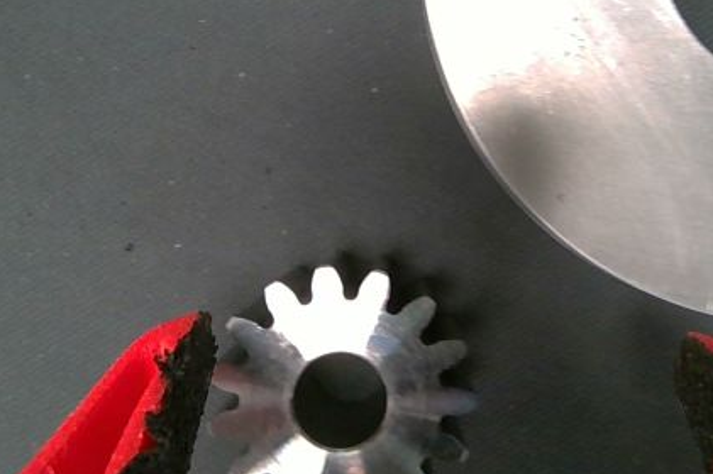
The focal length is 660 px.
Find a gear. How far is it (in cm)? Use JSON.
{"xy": [346, 402], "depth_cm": 11.2}
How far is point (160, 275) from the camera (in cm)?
12.7
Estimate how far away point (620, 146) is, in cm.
12.0
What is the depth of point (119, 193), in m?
0.128
